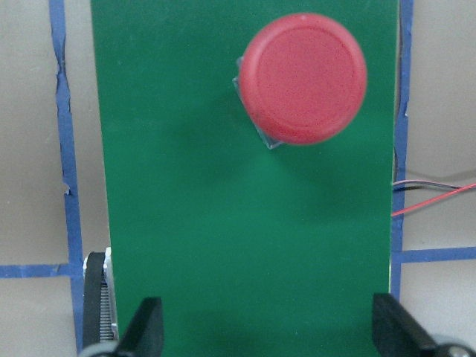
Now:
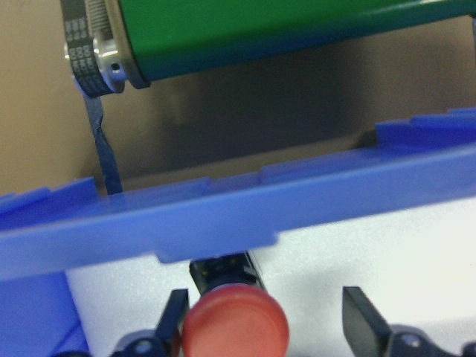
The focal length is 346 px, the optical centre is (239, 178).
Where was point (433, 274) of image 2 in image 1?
out of view
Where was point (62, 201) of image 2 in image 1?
out of view
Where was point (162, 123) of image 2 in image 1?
out of view
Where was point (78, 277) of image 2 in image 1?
out of view
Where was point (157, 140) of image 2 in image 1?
out of view
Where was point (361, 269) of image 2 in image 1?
out of view
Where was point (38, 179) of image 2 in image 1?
out of view
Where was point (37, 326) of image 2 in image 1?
out of view
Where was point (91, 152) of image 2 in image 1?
out of view
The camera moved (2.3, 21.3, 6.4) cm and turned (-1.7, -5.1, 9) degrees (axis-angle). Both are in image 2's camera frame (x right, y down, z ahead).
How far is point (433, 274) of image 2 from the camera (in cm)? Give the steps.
Match in image 1: out of view, so can't triangulate
Estimated depth ~ 19.8 cm
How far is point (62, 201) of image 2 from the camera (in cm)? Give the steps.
Match in image 1: out of view, so can't triangulate
Estimated depth ~ 17.8 cm
